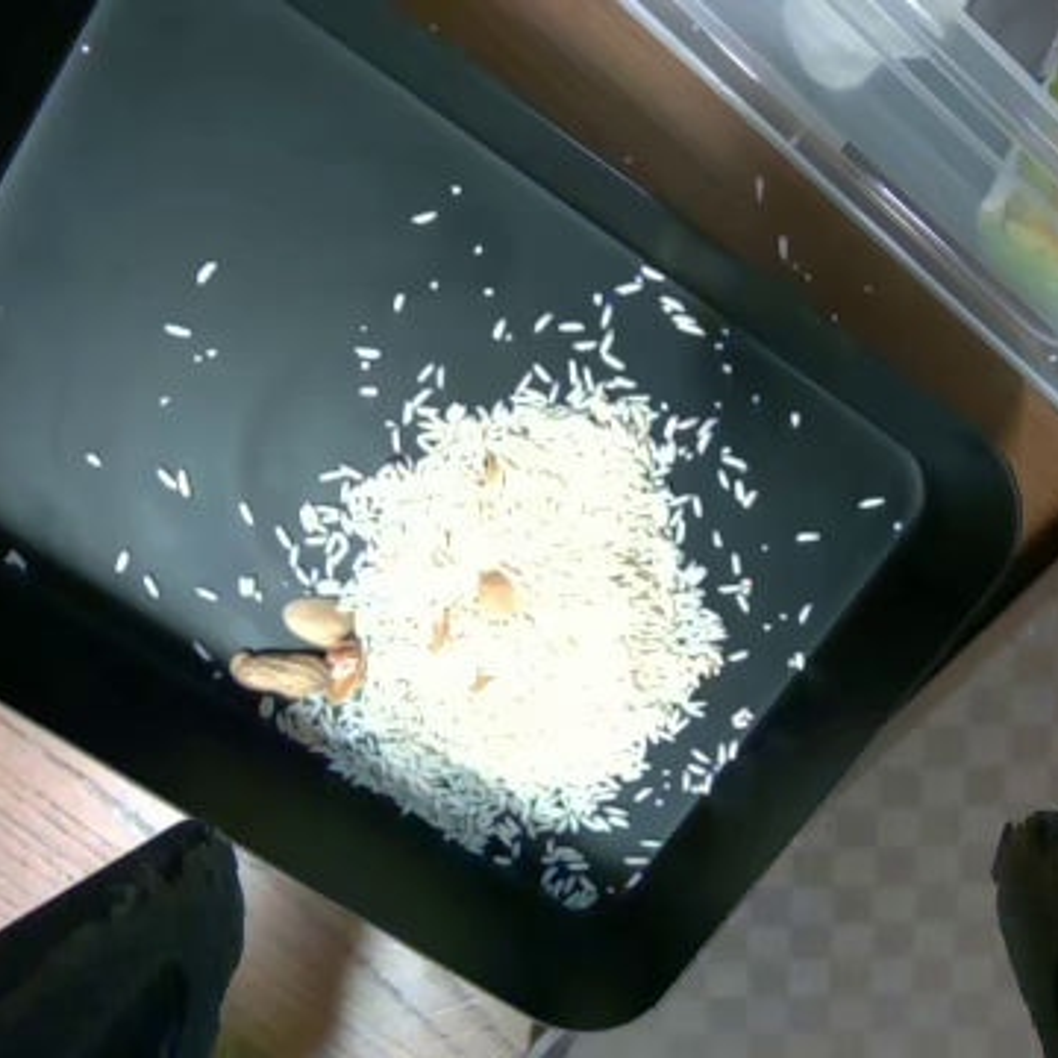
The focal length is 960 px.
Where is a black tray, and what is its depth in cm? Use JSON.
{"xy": [257, 127], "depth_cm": 24.0}
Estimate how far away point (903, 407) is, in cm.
23.3
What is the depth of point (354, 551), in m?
0.26
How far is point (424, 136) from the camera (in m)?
0.24
